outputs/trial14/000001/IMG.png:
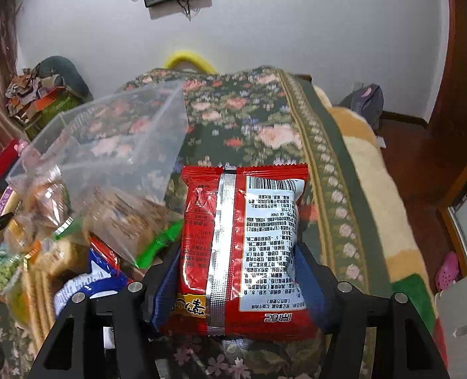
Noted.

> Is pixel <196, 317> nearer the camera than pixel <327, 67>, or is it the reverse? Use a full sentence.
Between pixel <196, 317> and pixel <327, 67>, the one more in the foreground is pixel <196, 317>.
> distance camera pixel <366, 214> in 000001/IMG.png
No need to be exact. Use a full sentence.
The camera sees pixel <366, 214> in 000001/IMG.png at a depth of 160 mm.
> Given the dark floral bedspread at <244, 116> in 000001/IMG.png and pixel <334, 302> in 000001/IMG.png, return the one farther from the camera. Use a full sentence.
Out of the dark floral bedspread at <244, 116> in 000001/IMG.png and pixel <334, 302> in 000001/IMG.png, the one further from the camera is the dark floral bedspread at <244, 116> in 000001/IMG.png.
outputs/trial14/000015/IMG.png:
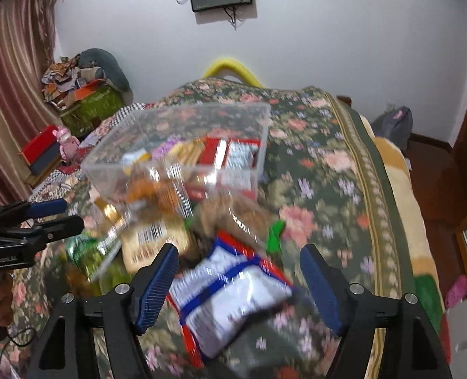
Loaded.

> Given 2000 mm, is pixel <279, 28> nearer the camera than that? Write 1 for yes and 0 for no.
1
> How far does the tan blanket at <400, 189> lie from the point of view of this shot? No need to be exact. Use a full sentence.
Along the camera's viewing axis, the tan blanket at <400, 189> is 248 mm out.
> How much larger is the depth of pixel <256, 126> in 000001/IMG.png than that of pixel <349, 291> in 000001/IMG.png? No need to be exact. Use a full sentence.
Pixel <256, 126> in 000001/IMG.png sits deeper in the scene than pixel <349, 291> in 000001/IMG.png, by 213 mm.
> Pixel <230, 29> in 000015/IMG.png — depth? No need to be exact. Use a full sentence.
Pixel <230, 29> in 000015/IMG.png has a depth from the camera of 1061 mm.
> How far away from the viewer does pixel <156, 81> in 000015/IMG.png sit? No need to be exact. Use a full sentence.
The depth of pixel <156, 81> in 000015/IMG.png is 1409 mm.
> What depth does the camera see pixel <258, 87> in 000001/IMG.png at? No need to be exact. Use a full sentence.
Pixel <258, 87> in 000001/IMG.png lies at roughly 409 mm from the camera.
